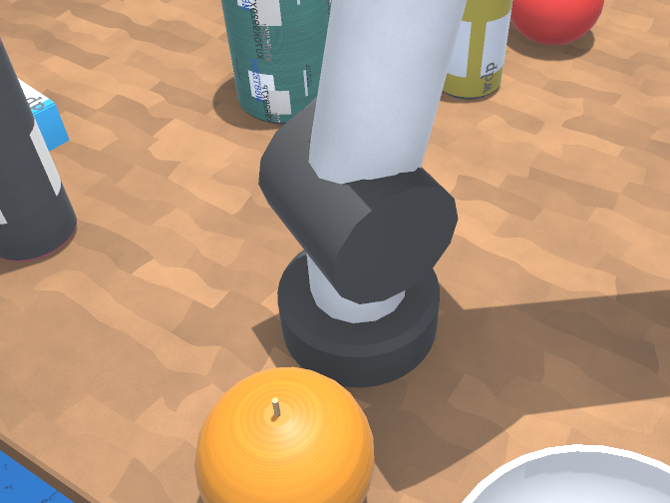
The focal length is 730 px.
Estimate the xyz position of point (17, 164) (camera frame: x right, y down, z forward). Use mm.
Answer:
(-170, -47, 402)

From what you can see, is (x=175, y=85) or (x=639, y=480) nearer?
(x=639, y=480)

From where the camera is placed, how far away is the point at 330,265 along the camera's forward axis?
303 millimetres

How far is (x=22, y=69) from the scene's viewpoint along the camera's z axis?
59.4cm

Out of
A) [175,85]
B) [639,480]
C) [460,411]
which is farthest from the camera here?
[175,85]

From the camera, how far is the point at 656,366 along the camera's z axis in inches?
14.83

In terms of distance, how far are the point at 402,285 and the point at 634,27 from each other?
408mm

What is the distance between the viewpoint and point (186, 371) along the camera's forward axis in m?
0.390

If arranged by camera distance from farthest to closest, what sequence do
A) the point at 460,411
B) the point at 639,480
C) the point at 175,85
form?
the point at 175,85 > the point at 460,411 > the point at 639,480

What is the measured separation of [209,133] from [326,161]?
0.248 m

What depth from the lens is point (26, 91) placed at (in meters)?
0.517

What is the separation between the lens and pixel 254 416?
29.0 cm

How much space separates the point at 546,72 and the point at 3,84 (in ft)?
1.270

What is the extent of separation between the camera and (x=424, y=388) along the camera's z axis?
0.375m

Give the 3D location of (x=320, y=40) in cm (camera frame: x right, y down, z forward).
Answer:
(-1.0, -14.2, 49.3)

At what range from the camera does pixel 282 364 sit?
39.0cm

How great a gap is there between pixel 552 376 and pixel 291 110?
26.2 centimetres

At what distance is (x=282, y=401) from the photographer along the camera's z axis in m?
0.293

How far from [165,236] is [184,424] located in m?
0.136

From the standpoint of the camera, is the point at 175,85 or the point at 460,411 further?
the point at 175,85

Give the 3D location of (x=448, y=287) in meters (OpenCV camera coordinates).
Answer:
(0.066, 0.021, 0.420)

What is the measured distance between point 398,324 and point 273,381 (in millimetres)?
82
